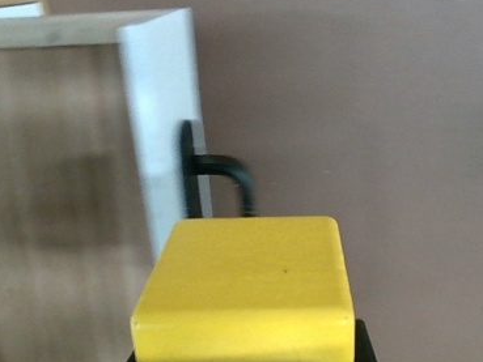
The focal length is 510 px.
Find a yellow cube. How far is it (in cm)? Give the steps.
Location: (244, 314)
Endpoints: (134, 344), (352, 344)
Size in the image = 352 - 134 = 218 px
Actual size: about 5.3 cm
Distance = focal length * actual size / size in the image = 510 * 5.3 / 218 = 12.4 cm
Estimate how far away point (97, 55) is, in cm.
26.4
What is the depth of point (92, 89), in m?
0.271
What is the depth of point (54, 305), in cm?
32.1
